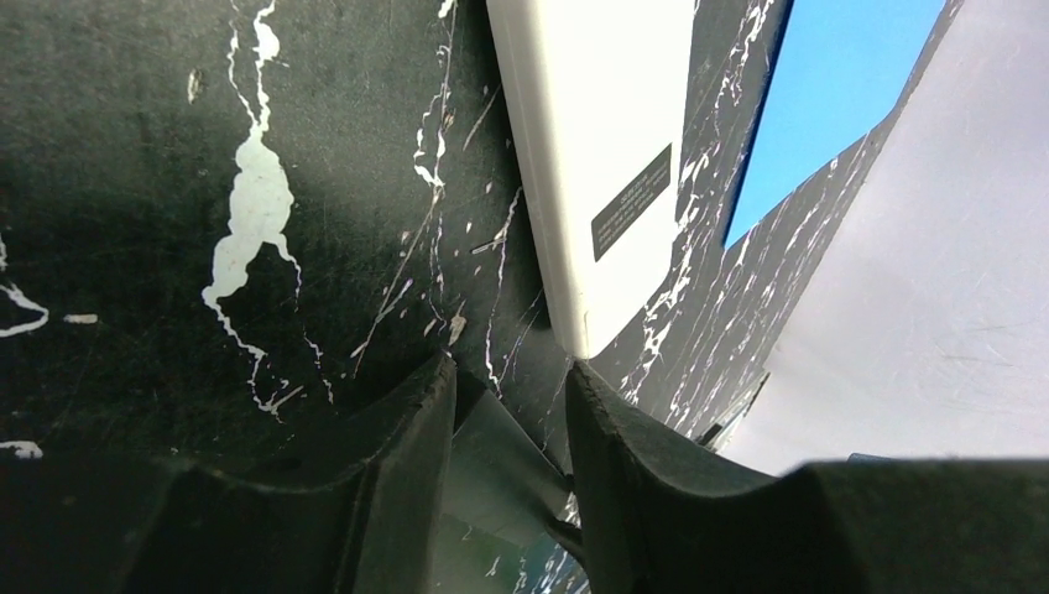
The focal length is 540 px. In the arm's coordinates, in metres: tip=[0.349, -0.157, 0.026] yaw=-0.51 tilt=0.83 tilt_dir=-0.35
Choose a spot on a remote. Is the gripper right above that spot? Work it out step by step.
Remote: pixel (495, 459)
Spot straight below the gripper: (472, 341)
Error right in the image ~ 0.002 m
Error up in the image ~ -0.061 m
Image right, in the arm's axes = (cos(yaw), sin(yaw)) = (cos(-0.51), sin(-0.51)) = (0.873, -0.488)
Image up, in the arm's axes = (-sin(yaw), cos(yaw)) = (0.488, 0.873)
Move = error right * image right + error up * image up = 0.002 * (0.873, -0.488) + (-0.061) * (0.488, 0.873) = (-0.028, -0.054) m
Target = tip + move = (0.349, -0.157) + (-0.028, -0.054) = (0.321, -0.211) m
Length of the move = sqrt((-0.028)**2 + (-0.054)**2) = 0.061 m
Lined up (within 0.02 m)? 0.061 >= 0.02, so no
